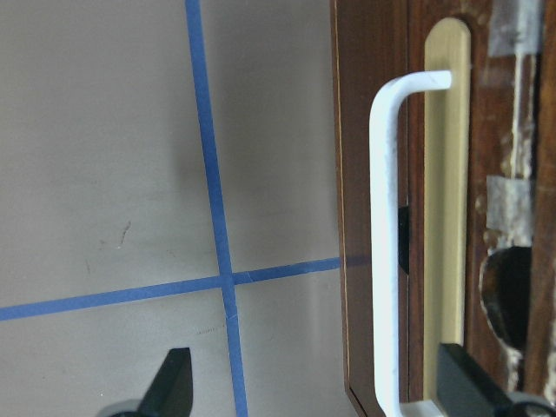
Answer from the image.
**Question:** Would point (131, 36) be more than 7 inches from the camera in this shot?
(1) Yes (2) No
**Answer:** (1) Yes

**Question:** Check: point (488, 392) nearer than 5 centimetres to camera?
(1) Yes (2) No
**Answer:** (2) No

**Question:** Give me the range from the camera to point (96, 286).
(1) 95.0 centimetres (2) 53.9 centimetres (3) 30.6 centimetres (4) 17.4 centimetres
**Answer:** (3) 30.6 centimetres

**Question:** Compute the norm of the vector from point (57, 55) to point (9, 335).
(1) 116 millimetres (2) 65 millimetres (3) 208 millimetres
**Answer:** (3) 208 millimetres

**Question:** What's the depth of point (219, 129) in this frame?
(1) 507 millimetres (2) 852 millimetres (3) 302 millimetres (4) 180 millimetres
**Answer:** (3) 302 millimetres

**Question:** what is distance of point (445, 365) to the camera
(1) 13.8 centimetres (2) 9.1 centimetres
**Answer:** (1) 13.8 centimetres

